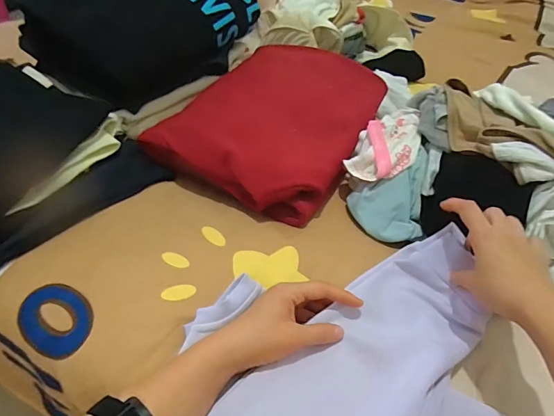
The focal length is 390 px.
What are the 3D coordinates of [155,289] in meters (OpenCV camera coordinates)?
(-0.136, 0.091, 0.440)

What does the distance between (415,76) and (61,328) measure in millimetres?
771

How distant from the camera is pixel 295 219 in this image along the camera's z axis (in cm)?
52.0

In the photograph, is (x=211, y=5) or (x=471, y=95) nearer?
(x=471, y=95)

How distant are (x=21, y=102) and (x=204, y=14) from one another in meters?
0.290

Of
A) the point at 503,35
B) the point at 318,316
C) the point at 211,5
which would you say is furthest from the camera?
the point at 503,35

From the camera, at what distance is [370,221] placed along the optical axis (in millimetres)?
523

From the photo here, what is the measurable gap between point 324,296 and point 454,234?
0.588ft

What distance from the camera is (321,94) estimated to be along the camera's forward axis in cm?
60.3

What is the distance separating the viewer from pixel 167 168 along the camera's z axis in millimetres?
568

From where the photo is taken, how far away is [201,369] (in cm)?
34.8

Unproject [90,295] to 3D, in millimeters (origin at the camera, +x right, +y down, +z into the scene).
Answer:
(-202, 95, 427)

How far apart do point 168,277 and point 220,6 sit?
1.436ft

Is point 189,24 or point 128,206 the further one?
point 189,24

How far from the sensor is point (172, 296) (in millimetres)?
437

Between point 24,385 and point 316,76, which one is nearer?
point 24,385

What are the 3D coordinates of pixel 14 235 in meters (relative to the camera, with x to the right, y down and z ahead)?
(-0.295, 0.031, 0.442)

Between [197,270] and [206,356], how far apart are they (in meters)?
0.128

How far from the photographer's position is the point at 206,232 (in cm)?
49.7

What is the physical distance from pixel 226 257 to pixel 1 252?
24.8 centimetres

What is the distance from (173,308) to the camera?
43.1 cm

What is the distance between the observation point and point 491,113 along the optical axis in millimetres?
506

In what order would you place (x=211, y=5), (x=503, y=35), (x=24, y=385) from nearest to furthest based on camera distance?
(x=24, y=385) < (x=211, y=5) < (x=503, y=35)
